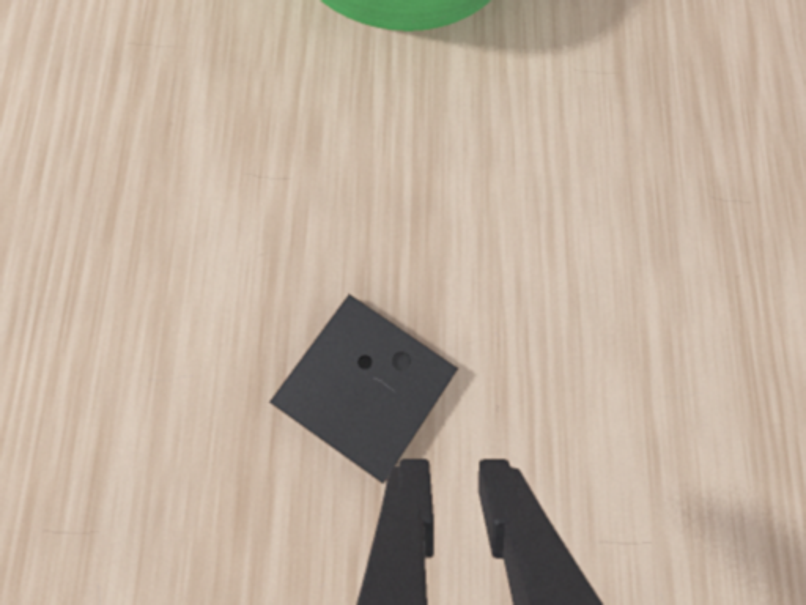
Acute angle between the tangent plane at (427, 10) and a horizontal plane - 80 deg
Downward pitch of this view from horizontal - 77 deg
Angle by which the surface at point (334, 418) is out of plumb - 90 deg
